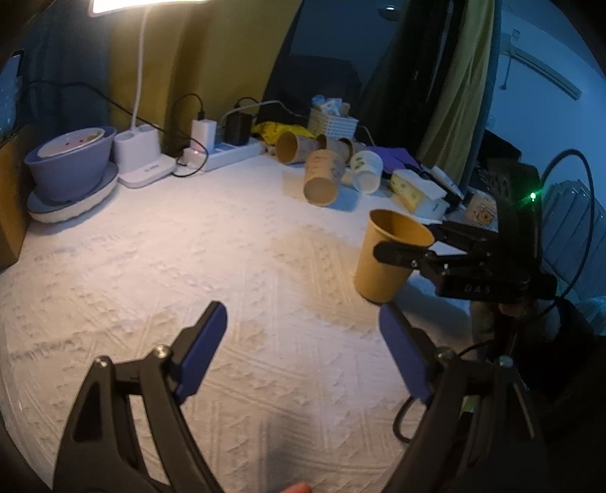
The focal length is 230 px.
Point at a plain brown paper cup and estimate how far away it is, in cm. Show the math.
Pixel: (325, 167)
Edge pixels: (304, 175), (340, 179)
Size in the image = sqrt((340 - 304)^2 + (179 - 175)^2) = 36 px
Real size: about 5.4 cm
Depth = focal length * real size / size in the image = 230 * 5.4 / 36 = 34.5 cm
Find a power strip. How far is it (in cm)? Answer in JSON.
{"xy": [224, 154], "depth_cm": 38.9}
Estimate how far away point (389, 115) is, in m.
1.008
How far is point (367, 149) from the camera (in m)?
0.534
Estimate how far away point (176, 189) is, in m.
0.305
